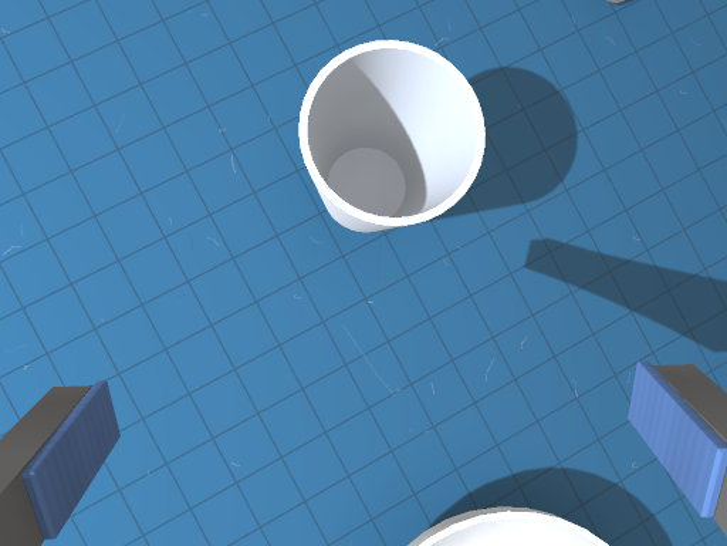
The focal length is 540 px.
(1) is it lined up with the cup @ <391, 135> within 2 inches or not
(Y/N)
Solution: Y
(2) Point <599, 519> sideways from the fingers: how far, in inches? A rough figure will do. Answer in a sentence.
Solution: The off-center distance of point <599, 519> from the gripper centerline is 5 inches right.
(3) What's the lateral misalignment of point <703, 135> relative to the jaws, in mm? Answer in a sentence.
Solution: To line the gripper up with point <703, 135>, it needs to move 196 millimetres right.
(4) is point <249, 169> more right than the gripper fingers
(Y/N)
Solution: N
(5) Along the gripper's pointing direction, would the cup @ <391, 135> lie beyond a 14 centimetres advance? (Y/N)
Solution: Y
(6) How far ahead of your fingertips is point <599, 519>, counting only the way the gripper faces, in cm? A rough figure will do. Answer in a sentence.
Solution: Measured along the approach axis, the fingertips are short of point <599, 519> by 14 centimetres.
